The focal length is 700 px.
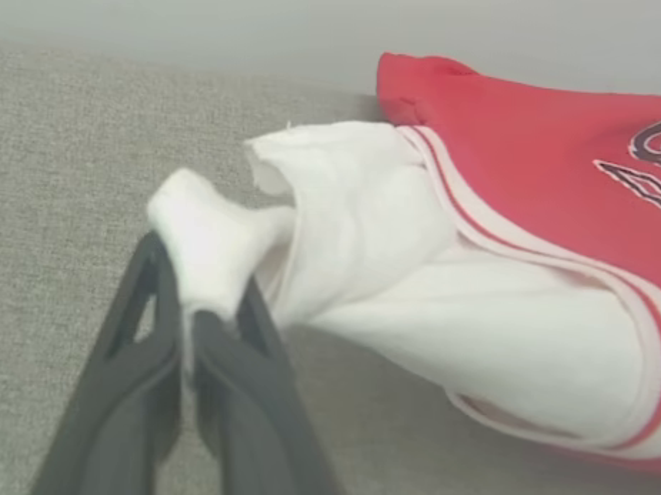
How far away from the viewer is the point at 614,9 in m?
0.459

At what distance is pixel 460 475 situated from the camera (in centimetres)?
19.6

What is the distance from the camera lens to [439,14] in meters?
0.448

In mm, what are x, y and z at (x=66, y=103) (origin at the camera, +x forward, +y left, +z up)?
(268, 107, 59)

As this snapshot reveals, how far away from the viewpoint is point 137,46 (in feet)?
1.433

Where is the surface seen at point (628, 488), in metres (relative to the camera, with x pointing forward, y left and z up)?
(0.211, -0.081, -0.066)

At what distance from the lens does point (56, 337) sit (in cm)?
18.6

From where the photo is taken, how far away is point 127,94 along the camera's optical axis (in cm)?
28.4

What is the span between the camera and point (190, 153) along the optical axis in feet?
0.866

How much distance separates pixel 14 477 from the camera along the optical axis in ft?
0.513

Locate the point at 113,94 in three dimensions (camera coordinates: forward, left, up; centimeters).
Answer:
(28.2, 9.2, 6.5)

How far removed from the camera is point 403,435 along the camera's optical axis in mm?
199
